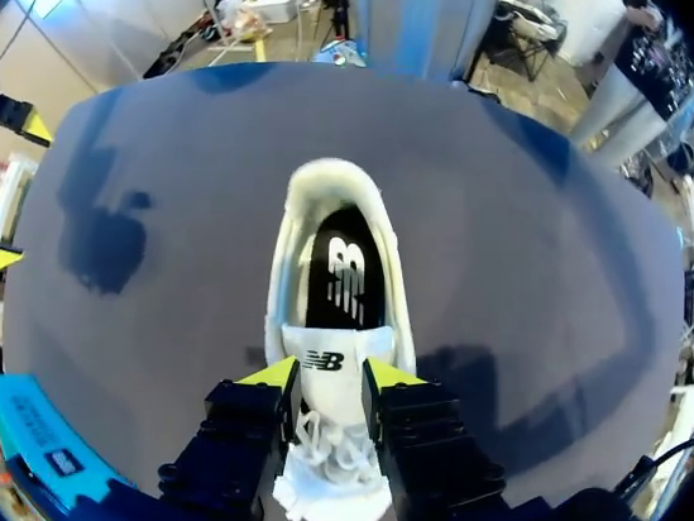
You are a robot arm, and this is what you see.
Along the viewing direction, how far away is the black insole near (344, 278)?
0.180 m
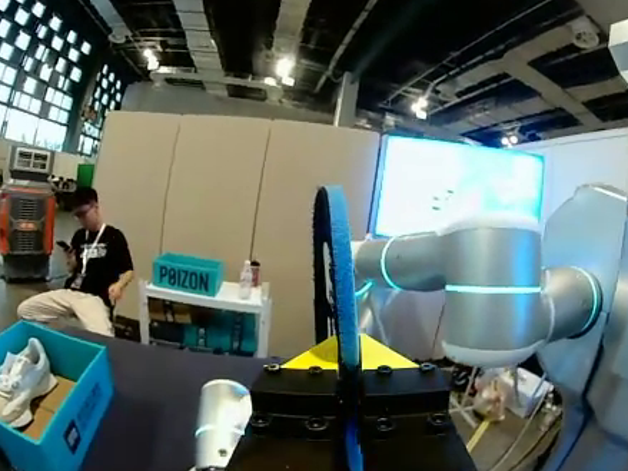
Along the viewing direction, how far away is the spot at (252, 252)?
2.208 m
